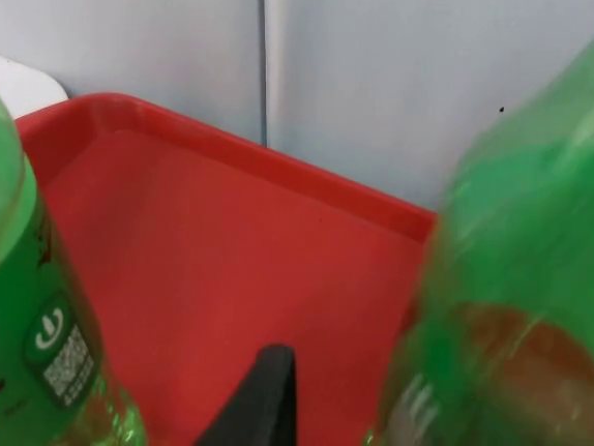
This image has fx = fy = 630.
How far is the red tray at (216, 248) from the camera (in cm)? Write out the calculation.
Real size ≈ 14.3 cm
Edges: (147, 425), (237, 138)
Size in the image = √((237 - 147)² + (425 - 138)²) = 301 px
Depth = focal length · real size / size in the image = 630 · 14.3 / 301 = 29.9 cm
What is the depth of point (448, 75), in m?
0.245
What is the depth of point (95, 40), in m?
0.317
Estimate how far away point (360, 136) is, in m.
0.288
